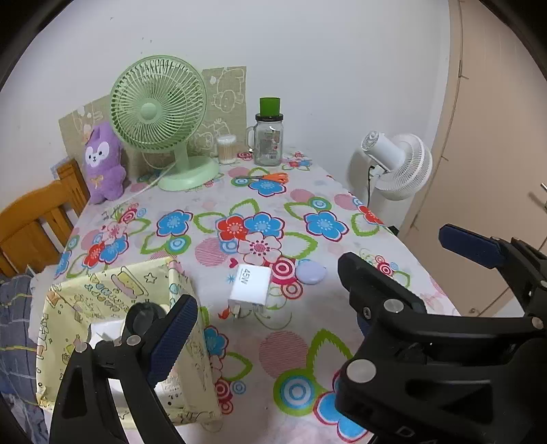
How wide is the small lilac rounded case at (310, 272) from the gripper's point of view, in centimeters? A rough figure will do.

Approximately 4 cm

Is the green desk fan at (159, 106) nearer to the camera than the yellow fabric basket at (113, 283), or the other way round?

The yellow fabric basket

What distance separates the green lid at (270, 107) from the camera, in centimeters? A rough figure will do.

Approximately 44 cm

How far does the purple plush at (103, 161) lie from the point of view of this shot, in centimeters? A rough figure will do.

Approximately 38 cm

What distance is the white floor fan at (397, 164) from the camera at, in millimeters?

Approximately 642 mm

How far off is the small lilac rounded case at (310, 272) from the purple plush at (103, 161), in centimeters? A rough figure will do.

Approximately 56 cm

